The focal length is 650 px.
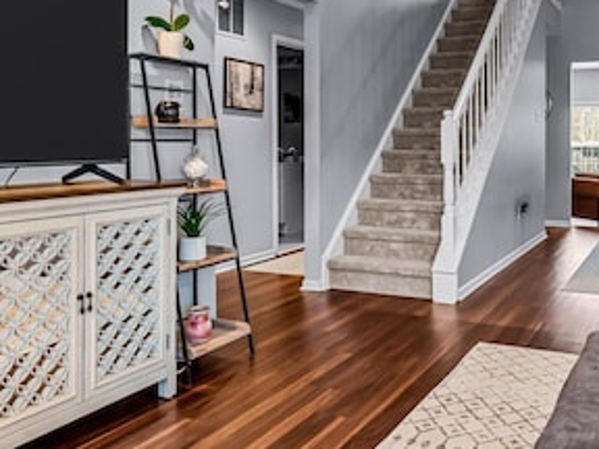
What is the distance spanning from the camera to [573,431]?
1.48m

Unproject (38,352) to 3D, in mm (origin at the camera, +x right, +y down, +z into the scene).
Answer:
(-850, 413, 2445)

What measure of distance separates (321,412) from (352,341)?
892 millimetres

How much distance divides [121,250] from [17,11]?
95cm

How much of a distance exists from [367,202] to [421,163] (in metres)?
0.64

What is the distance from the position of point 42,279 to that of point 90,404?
53 cm

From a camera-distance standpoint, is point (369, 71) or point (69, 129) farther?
point (369, 71)

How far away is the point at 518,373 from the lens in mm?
3027

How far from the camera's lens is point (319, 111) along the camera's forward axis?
4.72 m

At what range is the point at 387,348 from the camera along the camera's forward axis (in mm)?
3508

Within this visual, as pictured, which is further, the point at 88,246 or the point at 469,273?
the point at 469,273

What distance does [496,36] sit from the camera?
5039 millimetres

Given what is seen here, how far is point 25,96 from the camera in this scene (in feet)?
8.28

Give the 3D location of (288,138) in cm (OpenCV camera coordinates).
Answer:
(-9, -92, 685)

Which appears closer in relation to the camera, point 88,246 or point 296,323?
point 88,246

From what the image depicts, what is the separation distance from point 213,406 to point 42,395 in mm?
685

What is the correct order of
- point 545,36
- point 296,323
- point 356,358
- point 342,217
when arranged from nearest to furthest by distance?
1. point 356,358
2. point 296,323
3. point 342,217
4. point 545,36

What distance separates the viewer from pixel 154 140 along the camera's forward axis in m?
3.07

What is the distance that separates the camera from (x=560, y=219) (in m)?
7.87

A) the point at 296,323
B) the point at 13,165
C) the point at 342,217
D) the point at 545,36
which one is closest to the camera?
the point at 13,165

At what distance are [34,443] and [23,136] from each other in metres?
1.11

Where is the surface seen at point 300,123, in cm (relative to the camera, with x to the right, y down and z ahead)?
(4, -108, 688)

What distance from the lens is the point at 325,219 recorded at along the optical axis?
15.9 feet
